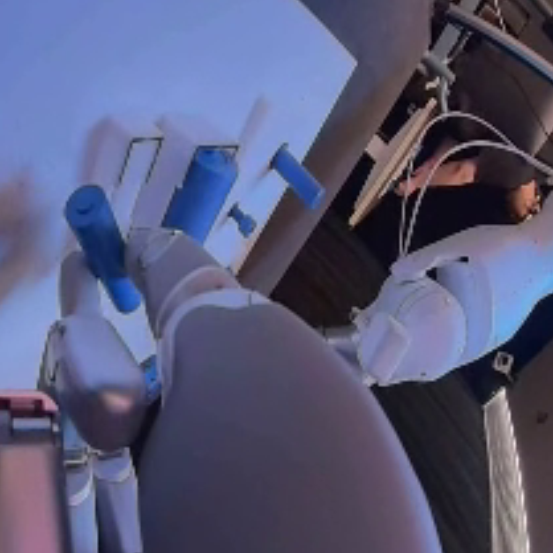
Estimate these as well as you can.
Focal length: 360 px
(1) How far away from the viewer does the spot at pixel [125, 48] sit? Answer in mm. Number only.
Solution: 108
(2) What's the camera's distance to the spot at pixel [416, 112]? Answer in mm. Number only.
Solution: 1549
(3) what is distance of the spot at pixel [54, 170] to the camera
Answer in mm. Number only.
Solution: 108
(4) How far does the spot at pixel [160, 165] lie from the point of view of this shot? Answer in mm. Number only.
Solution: 140
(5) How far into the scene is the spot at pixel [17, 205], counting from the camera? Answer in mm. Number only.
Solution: 100
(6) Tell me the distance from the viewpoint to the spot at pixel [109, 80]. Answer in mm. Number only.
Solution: 110
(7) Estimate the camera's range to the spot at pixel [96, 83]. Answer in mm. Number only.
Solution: 105
